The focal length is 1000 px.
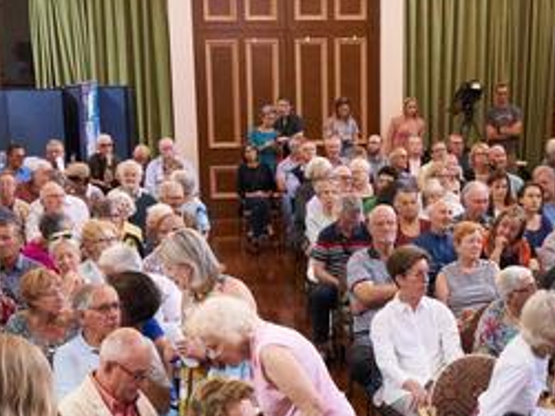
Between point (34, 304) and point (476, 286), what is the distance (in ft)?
7.66

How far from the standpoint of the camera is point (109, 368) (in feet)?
9.98

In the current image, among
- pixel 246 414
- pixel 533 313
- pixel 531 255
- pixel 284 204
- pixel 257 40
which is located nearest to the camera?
pixel 246 414

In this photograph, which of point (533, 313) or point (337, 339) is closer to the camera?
point (533, 313)

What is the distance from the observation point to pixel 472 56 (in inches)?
472

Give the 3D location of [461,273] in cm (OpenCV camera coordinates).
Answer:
(98, 35, 525)

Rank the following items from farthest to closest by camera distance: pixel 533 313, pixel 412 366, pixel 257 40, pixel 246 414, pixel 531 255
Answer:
pixel 257 40
pixel 531 255
pixel 412 366
pixel 533 313
pixel 246 414

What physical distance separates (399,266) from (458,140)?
561 centimetres

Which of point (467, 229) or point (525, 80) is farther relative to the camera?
point (525, 80)

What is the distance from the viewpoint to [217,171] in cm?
1200

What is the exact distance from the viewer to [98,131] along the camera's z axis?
36.6 feet

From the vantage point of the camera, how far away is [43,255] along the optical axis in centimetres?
558

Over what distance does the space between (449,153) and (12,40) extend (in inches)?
225

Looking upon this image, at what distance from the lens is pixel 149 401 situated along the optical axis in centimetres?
357

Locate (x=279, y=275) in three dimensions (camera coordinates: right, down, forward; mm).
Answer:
(26, 604, 8938)

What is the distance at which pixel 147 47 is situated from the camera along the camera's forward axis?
11.8 metres

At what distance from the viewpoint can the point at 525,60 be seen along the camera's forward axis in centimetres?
1209

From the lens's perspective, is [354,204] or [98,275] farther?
[354,204]

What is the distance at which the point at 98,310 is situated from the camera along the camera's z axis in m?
3.75

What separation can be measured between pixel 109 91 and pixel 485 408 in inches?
326

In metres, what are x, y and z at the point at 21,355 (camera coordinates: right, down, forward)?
(-0.53, 0.31, 2.12)

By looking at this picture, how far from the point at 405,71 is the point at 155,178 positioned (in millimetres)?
4160

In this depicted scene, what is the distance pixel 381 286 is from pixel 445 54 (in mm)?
7196
